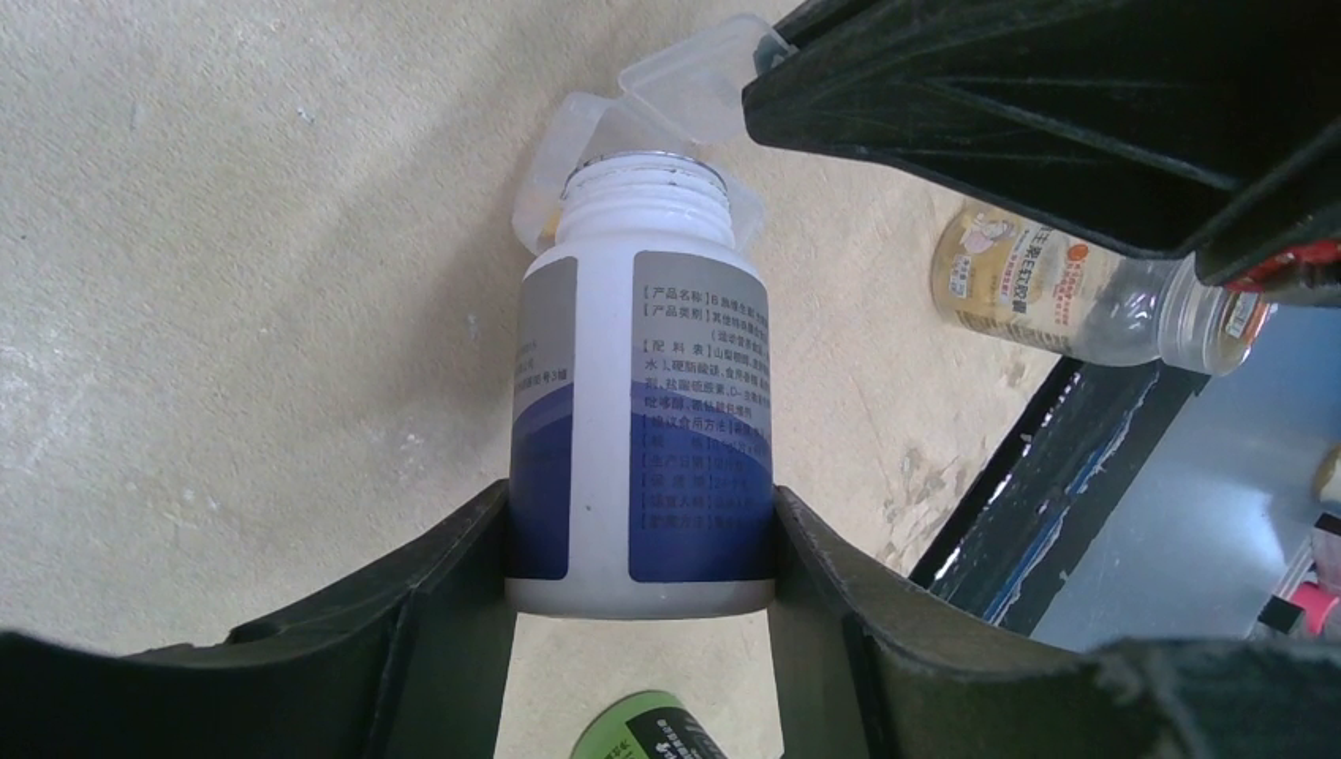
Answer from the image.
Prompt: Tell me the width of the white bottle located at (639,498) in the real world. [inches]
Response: roughly 1.8 in

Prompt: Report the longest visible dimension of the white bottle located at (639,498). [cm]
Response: roughly 8.4 cm

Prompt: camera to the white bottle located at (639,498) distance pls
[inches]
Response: roughly 4.3 in

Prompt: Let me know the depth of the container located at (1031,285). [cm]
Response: roughly 23.1 cm

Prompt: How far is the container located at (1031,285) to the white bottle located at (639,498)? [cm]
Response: roughly 18.3 cm

